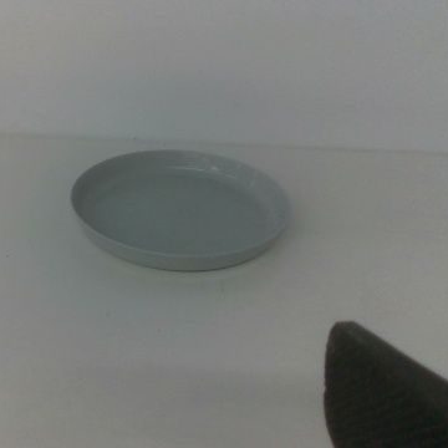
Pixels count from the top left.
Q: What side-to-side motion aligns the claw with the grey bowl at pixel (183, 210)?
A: Right by 3.8 cm.
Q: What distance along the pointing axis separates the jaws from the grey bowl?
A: 35.3 cm.
